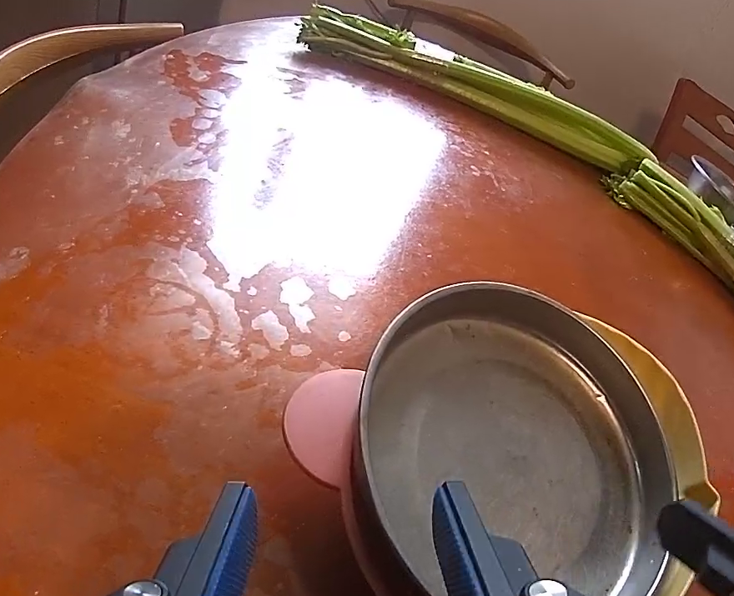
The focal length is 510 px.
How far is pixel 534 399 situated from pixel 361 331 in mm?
93

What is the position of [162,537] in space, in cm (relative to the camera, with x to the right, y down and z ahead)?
(-6.6, 7.6, 14.2)

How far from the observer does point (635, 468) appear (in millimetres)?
157

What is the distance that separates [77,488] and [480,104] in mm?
489

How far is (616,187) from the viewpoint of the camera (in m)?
0.483

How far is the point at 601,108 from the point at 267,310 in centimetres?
140.1

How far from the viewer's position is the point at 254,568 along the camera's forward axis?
14.6cm

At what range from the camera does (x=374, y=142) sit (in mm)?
372

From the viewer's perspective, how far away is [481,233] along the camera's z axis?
0.332 meters

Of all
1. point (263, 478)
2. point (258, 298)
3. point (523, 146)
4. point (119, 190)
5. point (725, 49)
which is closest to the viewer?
point (263, 478)

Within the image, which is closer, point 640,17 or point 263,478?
point 263,478

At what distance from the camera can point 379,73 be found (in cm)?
48.9

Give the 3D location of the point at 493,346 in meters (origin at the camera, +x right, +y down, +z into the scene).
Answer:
(0.043, 0.016, 0.169)

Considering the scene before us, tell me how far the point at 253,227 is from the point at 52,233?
104mm

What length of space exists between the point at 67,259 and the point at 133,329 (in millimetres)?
54

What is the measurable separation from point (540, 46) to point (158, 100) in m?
1.195

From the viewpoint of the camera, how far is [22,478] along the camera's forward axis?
136 mm

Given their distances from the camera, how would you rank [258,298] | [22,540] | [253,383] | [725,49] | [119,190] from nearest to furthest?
[22,540]
[253,383]
[258,298]
[119,190]
[725,49]

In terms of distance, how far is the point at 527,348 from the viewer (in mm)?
173

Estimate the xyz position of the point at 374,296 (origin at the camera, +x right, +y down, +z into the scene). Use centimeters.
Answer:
(0.4, -0.1, 25.4)

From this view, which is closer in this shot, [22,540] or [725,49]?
[22,540]

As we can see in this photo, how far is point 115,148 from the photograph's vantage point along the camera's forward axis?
27.3cm
